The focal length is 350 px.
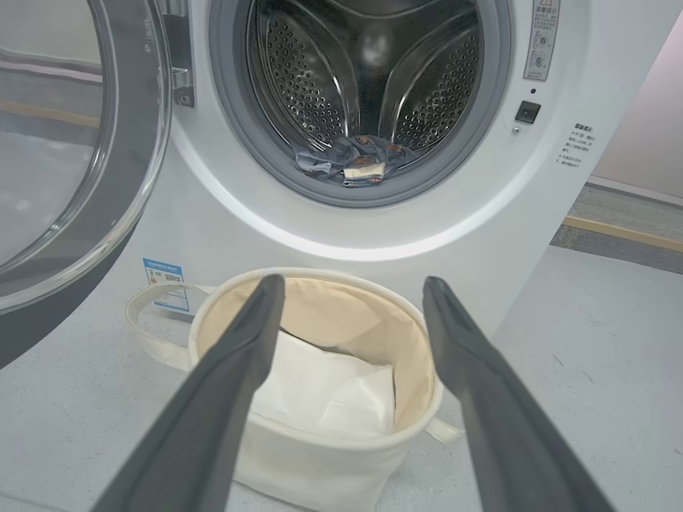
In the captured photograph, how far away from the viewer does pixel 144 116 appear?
1.014 ft

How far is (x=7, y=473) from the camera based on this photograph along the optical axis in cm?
46.0

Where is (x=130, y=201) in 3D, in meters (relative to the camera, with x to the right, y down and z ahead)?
(-0.182, -0.047, 0.310)

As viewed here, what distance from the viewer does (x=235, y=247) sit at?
550 mm

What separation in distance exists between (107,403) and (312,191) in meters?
0.46

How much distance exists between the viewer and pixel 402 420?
0.44 metres

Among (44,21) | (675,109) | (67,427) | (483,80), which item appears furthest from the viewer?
(675,109)

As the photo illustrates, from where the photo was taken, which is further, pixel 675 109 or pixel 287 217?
pixel 675 109

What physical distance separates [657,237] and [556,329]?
647 millimetres

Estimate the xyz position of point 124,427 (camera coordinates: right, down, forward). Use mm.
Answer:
(-320, 254, 531)

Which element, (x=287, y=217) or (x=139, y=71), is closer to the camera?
(x=139, y=71)

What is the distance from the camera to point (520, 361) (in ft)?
2.42

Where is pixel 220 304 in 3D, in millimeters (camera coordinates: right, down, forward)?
(-161, 65, 478)

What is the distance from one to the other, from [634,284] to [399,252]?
1031 millimetres

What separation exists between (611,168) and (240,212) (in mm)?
1431

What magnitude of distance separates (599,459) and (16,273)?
2.800 ft

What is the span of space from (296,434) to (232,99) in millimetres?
386

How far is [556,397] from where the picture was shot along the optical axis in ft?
2.24

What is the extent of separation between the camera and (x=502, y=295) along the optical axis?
0.52 m

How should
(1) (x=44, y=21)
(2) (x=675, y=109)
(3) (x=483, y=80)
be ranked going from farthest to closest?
1. (2) (x=675, y=109)
2. (3) (x=483, y=80)
3. (1) (x=44, y=21)

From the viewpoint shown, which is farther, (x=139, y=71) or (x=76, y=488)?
(x=76, y=488)

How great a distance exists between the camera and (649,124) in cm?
113.5

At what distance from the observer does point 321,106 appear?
756 millimetres
